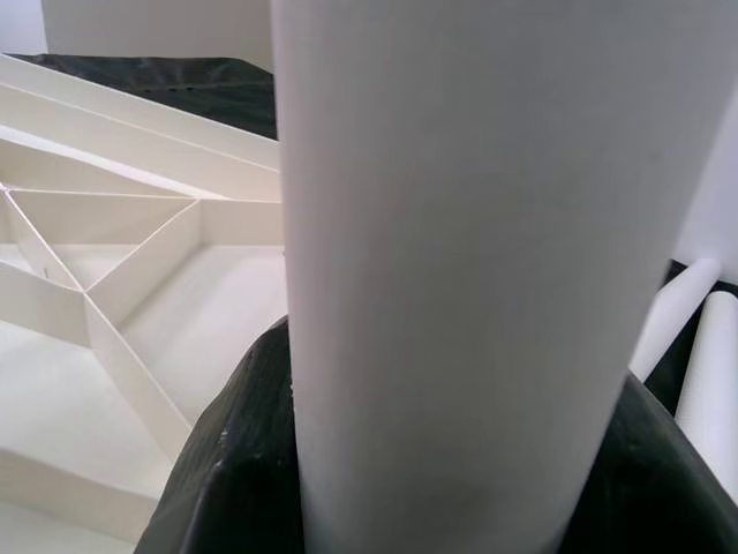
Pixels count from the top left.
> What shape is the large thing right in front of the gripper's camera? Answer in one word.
Cylinder
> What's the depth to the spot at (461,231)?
About 4.7 centimetres from the camera.
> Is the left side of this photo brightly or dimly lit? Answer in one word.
Brightly
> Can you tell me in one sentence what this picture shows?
A large pale grey cylinder fills the middle of the view, with dark shiny shapes on both sides of it, a cream-coloured structure divided by thin walls on the left, and white rods on the right.
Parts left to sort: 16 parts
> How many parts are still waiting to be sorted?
16 parts
